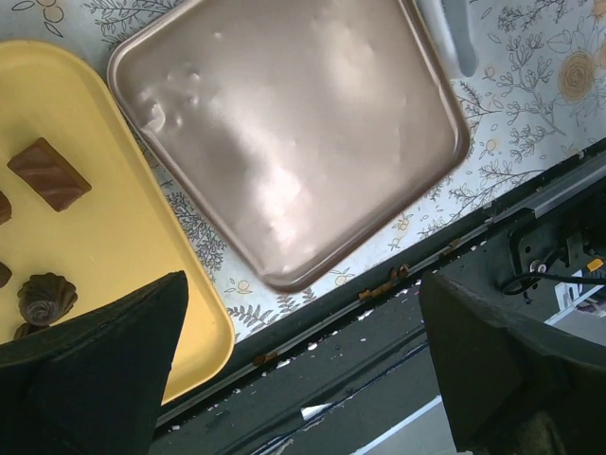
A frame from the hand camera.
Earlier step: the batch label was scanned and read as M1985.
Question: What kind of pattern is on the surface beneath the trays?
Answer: Leafy sprigs and flowers

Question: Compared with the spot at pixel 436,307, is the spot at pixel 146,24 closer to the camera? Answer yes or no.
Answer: No

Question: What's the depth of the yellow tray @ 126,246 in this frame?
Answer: 248 millimeters

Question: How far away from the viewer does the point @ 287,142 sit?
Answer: 265 millimeters

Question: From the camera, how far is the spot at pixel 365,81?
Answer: 271 millimeters

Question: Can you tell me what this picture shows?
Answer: A gripper is held over a botanical-patterned surface with an empty metallic tray and a yellow tray holding a few brown, chocolate-like pieces.

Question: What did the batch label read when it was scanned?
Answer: The batch label read M1985.

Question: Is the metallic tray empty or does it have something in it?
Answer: The metallic tray is empty.

